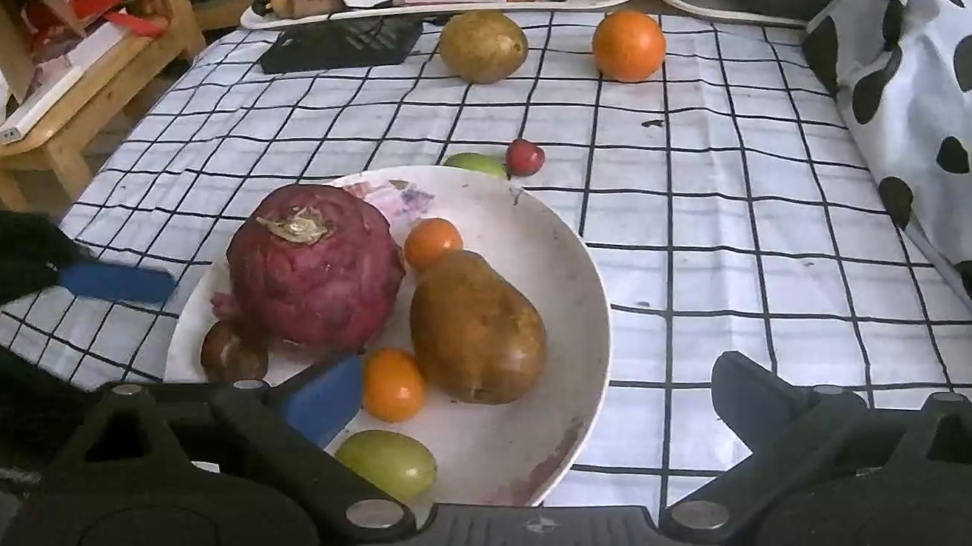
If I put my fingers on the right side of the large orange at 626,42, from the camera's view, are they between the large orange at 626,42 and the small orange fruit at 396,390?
no
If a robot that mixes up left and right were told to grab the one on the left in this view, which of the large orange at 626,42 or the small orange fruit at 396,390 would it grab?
the large orange
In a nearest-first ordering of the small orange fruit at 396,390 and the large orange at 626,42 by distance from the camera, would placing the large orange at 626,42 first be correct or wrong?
wrong
